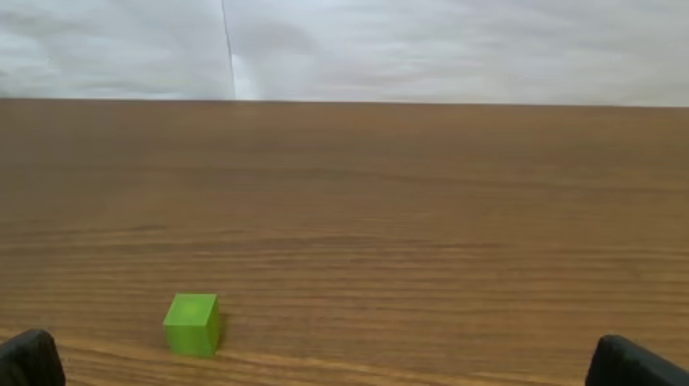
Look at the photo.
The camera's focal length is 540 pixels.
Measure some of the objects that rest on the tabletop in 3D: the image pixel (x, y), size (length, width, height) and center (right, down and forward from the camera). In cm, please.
- green cube: [193, 321], [2.9, 2.4, 2.5], [-9.2, 8.3, 32.9] cm

